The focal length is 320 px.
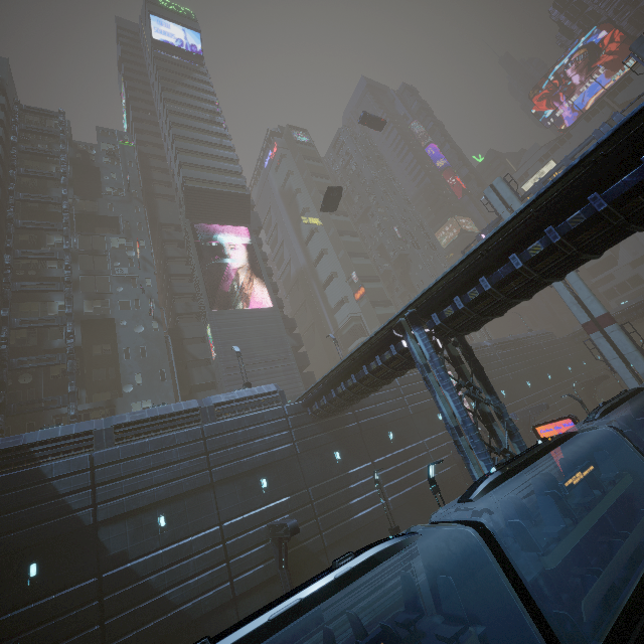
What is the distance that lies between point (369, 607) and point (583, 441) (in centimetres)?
1310

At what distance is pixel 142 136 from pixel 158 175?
9128 millimetres

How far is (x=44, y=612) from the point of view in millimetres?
14562

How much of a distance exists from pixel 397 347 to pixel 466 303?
4430mm

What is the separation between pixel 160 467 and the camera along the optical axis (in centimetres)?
1941

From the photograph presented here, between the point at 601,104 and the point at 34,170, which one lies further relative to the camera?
the point at 601,104

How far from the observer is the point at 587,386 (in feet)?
148

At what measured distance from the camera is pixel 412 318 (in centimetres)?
1548

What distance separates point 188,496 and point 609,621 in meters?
19.3

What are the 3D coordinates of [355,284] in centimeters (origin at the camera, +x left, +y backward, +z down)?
(-665, -6353, -745)

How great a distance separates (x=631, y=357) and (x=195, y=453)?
34.4 metres

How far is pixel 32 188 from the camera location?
125 ft

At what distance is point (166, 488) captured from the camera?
742 inches

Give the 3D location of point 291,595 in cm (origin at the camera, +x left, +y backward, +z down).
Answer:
(53, -555, 471)

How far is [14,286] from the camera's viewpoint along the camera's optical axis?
30328 mm

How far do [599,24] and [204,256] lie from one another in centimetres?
10666

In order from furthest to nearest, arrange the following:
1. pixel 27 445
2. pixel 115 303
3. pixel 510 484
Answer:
pixel 115 303
pixel 27 445
pixel 510 484

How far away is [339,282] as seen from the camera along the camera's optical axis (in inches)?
2530

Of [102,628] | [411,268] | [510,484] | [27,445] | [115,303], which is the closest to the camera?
[510,484]

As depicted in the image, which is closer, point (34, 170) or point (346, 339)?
point (34, 170)

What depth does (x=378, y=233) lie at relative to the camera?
3041 inches

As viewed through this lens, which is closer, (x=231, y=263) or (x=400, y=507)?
(x=400, y=507)

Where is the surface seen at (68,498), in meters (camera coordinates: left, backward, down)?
(13.20, -16.80, 9.21)
